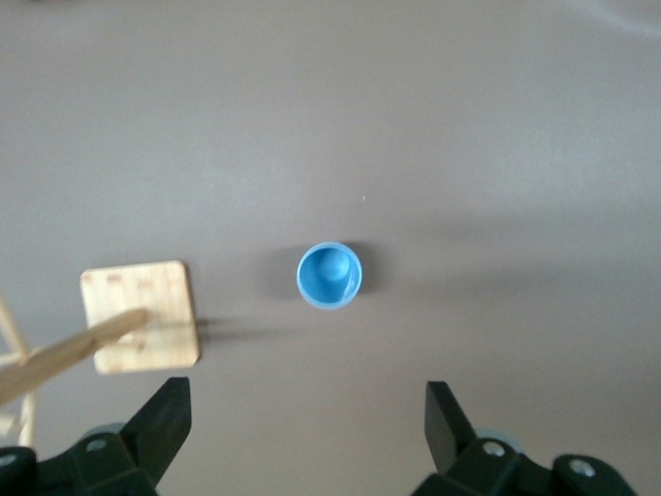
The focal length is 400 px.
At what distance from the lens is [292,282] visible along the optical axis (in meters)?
0.597

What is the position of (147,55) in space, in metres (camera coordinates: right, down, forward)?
(-0.268, -0.283, 0.569)

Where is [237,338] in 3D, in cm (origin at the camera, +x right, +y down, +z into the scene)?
(-14.7, 13.1, 60.9)

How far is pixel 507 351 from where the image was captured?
1.959 ft

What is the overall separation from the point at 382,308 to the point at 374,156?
0.222 meters

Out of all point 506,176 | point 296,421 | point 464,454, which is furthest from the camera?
point 296,421

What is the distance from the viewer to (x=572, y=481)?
0.299ft

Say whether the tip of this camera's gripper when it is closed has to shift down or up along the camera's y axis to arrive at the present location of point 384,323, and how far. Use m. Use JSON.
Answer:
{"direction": "down", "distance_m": 0.045}

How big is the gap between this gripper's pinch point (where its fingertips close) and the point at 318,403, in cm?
48.2

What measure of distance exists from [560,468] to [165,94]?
629 mm

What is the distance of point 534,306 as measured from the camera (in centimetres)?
58.9

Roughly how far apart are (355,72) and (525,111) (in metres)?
0.245

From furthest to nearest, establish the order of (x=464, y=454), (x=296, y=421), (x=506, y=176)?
(x=296, y=421), (x=506, y=176), (x=464, y=454)

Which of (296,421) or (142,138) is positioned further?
(296,421)

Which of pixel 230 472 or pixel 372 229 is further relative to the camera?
pixel 230 472

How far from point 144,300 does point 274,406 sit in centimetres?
25.6

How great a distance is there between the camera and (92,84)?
576 millimetres

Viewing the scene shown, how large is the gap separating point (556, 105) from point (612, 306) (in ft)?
0.996

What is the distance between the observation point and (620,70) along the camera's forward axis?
21.68 inches

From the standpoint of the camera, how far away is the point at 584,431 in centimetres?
60.6

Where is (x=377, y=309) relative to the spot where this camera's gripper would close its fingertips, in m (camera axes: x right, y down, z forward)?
(0.075, 0.023, 0.433)

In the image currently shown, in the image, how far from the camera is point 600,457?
0.609m

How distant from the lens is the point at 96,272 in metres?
0.596

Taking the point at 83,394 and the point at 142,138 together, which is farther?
the point at 83,394

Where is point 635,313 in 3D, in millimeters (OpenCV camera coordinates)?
(446, 90, 585)

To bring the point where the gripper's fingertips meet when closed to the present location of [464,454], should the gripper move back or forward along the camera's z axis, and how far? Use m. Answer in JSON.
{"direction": "back", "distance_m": 0.059}

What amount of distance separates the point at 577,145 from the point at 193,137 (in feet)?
1.805
